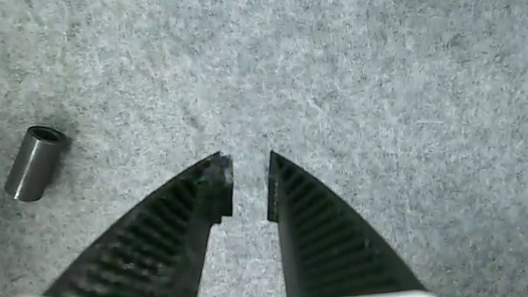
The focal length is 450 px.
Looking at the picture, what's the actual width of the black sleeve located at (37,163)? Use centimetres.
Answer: 1.9 cm
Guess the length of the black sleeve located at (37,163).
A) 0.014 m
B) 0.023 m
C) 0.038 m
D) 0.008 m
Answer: C)
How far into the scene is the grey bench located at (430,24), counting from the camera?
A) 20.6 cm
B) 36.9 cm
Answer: A)
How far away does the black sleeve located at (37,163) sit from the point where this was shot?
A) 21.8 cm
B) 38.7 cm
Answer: A)
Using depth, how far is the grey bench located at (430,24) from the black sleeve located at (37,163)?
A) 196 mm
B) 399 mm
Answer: A)
